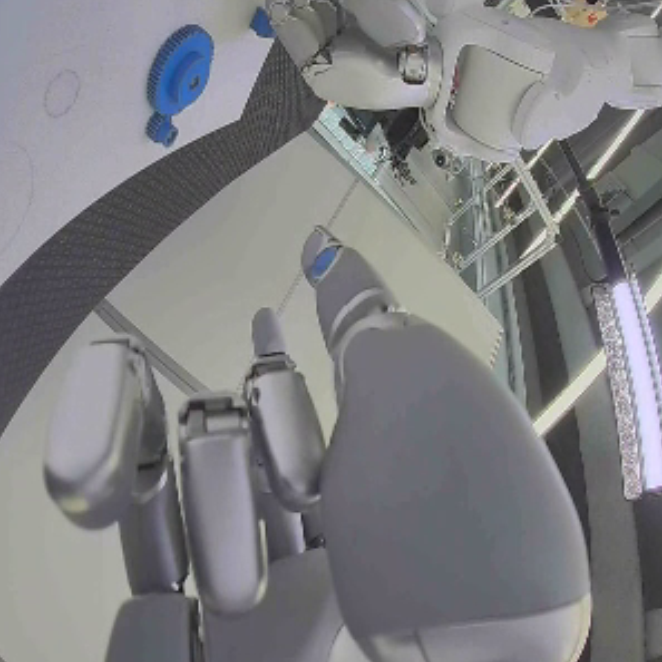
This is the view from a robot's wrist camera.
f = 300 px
I'd like the distance from the camera to the gear seen at 179,63. Roughly is fine. -> 18 centimeters
Let me know how far beyond the point at 121,319 the point at 201,302 sits along the viewing direction. Roughly is fine. -> 15 centimeters
What's the z-distance of the point at 128,85 from the camera? Roughly is fine. -> 16 centimeters
The point at 201,302 to the point at 217,179, how far? Roughly is fine. -> 44 centimeters
Can you tell how far the point at 217,179 is from the camera? Roughly is fine. -> 46 centimeters
